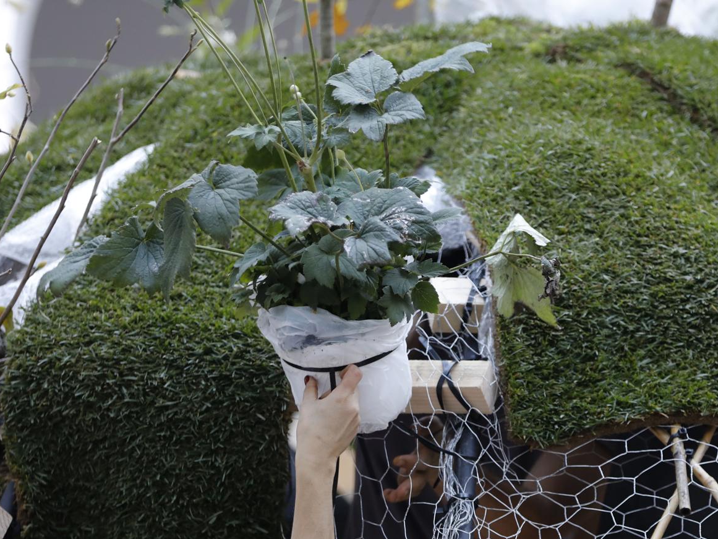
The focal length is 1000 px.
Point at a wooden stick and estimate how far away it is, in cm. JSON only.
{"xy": [681, 472], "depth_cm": 127.9}
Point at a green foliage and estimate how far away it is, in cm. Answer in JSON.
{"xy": [317, 213], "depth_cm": 103.9}
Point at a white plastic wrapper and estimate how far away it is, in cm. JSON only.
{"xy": [343, 351], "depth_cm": 114.9}
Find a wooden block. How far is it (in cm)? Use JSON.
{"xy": [464, 380], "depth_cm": 131.4}
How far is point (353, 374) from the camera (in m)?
1.151
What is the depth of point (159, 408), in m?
1.397
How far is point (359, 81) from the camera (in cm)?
114.1
